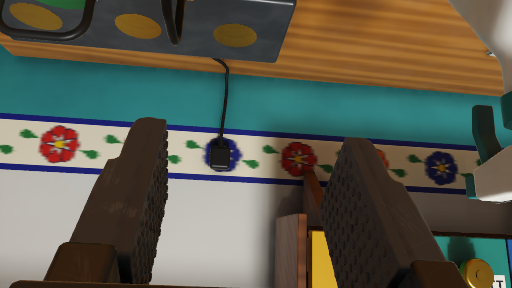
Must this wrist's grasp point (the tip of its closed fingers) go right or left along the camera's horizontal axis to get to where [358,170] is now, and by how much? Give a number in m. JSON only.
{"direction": "right", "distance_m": 0.034}

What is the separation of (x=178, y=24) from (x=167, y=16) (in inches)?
1.75

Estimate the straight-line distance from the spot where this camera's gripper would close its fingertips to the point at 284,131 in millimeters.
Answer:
544

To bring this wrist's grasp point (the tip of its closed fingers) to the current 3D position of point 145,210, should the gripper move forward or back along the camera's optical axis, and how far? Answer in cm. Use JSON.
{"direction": "back", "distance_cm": 4.2}

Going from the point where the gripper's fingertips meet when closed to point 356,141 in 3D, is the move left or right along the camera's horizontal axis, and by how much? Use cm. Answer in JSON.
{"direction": "right", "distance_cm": 3.6}

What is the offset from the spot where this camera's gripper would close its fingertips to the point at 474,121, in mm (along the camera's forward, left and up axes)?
(125, -161, 25)

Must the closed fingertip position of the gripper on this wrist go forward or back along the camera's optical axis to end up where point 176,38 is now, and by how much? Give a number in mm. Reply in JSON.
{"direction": "forward", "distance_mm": 89}

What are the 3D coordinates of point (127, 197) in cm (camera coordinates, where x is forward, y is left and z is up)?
(8.6, 3.1, -1.3)

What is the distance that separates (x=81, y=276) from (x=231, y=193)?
569 mm

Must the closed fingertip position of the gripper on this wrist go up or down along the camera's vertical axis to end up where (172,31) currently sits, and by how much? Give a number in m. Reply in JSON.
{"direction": "up", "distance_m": 0.076}

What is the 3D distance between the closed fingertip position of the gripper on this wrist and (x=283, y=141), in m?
0.54

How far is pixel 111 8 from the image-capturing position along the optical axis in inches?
17.19

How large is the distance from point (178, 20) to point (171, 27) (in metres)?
0.04

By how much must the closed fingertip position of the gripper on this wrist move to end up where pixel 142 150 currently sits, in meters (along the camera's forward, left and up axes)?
(-0.031, 0.031, 0.007)

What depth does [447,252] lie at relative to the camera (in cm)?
44.6

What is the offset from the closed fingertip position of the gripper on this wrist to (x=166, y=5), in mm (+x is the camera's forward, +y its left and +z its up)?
(58, 46, 84)

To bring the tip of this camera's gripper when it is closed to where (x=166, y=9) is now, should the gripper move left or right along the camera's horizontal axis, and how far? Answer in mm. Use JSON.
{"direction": "left", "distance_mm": 47}

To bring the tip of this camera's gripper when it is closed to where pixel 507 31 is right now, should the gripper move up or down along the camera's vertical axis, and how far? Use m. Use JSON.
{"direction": "up", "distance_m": 0.079}

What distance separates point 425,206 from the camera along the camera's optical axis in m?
0.67

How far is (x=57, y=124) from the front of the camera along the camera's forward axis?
0.63 meters
